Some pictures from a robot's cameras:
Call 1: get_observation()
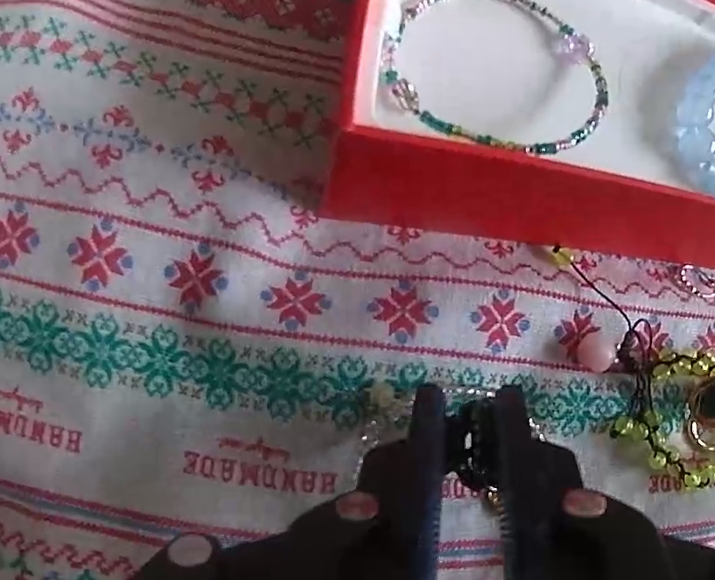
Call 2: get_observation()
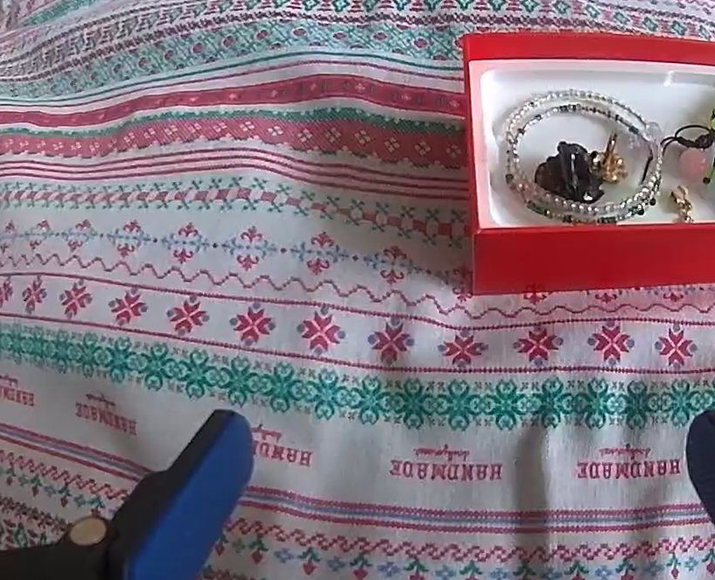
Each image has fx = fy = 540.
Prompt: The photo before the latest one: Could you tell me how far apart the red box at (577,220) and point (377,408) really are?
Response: 8 cm.

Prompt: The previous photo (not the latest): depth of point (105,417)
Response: 13 cm.

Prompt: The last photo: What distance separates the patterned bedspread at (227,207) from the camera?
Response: 23 cm.

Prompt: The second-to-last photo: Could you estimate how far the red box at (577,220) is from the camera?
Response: 14 cm.

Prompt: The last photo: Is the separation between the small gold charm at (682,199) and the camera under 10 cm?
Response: No.

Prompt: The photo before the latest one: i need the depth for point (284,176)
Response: 15 cm.

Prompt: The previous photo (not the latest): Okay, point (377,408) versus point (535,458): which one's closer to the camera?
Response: Point (535,458).

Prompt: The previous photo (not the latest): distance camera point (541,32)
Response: 14 cm.

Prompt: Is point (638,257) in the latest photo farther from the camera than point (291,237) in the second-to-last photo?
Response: Yes.

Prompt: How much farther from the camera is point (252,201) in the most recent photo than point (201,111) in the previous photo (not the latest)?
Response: 8 cm.

